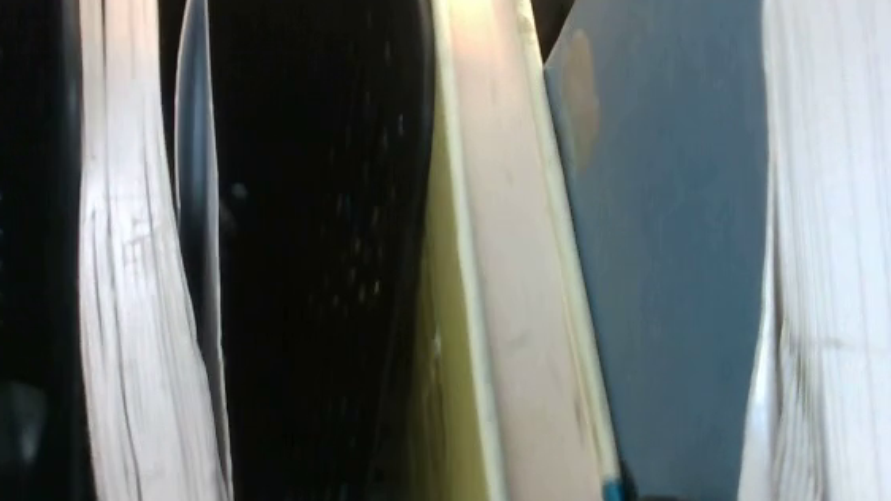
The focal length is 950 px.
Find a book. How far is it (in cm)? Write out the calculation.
Location: (156, 465)
Endpoints: (81, 317), (192, 308)
Apparent size = √((192 − 81)² + (317 − 308)²) = 111 px
Actual size ≈ 1.8 cm
Distance = focal length × actual size ÷ apparent size = 950 × 1.8 ÷ 111 = 15.4 cm
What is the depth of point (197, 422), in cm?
15.2
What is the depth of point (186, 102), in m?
0.194
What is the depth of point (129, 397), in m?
0.153
